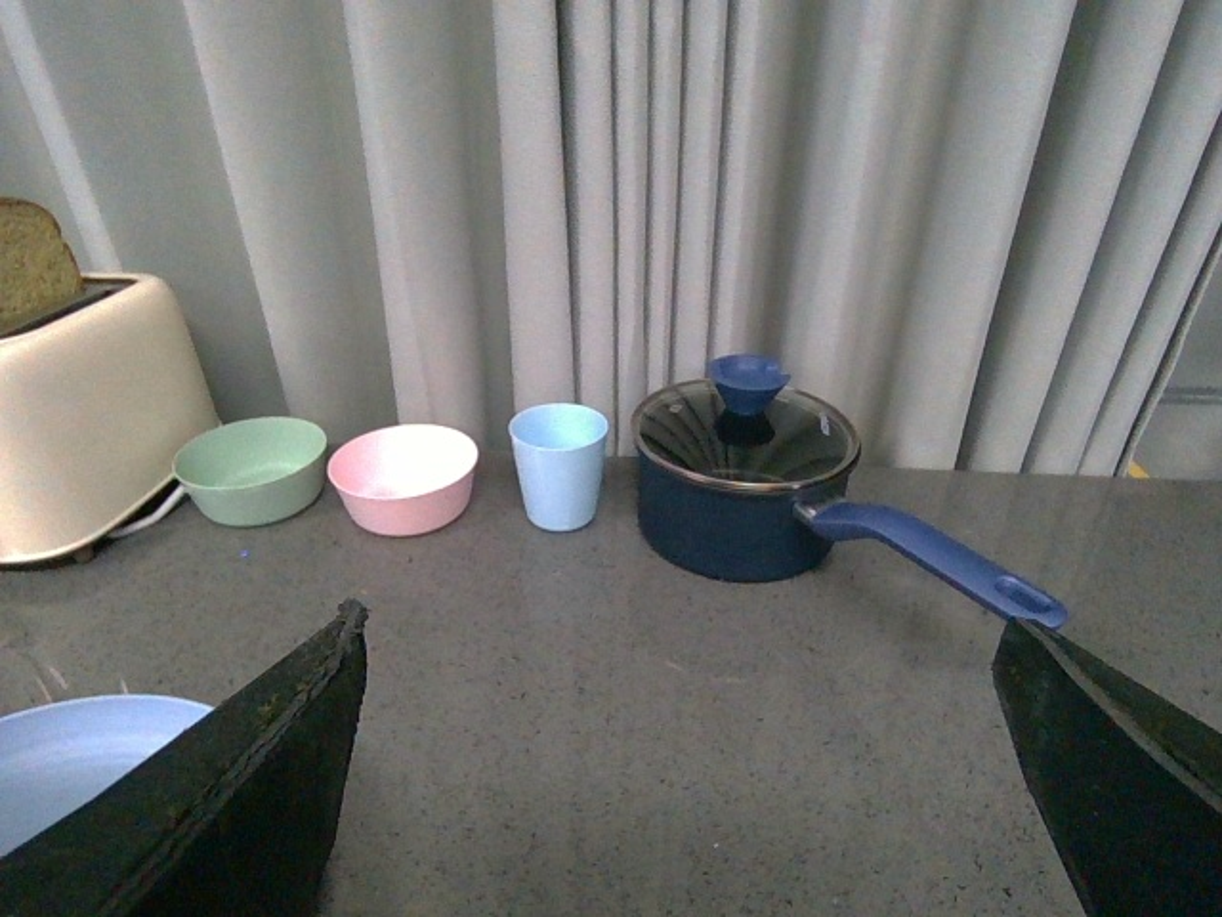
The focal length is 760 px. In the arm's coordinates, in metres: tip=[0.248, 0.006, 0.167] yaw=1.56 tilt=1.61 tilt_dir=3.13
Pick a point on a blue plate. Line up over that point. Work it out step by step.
Blue plate: at (77, 755)
Spot straight below the gripper: below the picture
Offset right in the picture ≈ -0.290 m
Offset up in the picture ≈ 0.193 m
Picture right, in the arm's axes = (cos(yaw), sin(yaw)) = (cos(1.56), sin(1.56)) = (0.011, 1.000)
Picture up, in the arm's axes = (-sin(yaw), cos(yaw)) = (-1.000, 0.011)
Move = offset right × picture right + offset up × picture up = -0.290 × (0.011, 1.000) + 0.193 × (-1.000, 0.011) = (-0.196, -0.288) m
Goal = tip + move = (0.248, 0.006) + (-0.196, -0.288) = (0.052, -0.282) m
Distance to move = √((-0.196)² + (-0.288)²) = 0.348 m
Lined up before the move (within 0.02 m)? 0.348 ≥ 0.02, so no
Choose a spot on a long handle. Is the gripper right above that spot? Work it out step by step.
Long handle: at (936, 560)
Spot straight below the gripper: below the picture
Offset right in the picture ≈ 0.170 m
Offset up in the picture ≈ 0.280 m
Picture right, in the arm's axes = (cos(yaw), sin(yaw)) = (cos(1.56), sin(1.56)) = (0.011, 1.000)
Picture up, in the arm's axes = (-sin(yaw), cos(yaw)) = (-1.000, 0.011)
Move = offset right × picture right + offset up × picture up = 0.170 × (0.011, 1.000) + 0.280 × (-1.000, 0.011) = (-0.278, 0.173) m
Goal = tip + move = (0.248, 0.006) + (-0.278, 0.173) = (-0.030, 0.179) m
Distance to move = √((-0.278)² + 0.173²) = 0.327 m
Lined up (within 0.02 m)? 0.327 ≥ 0.02, so no
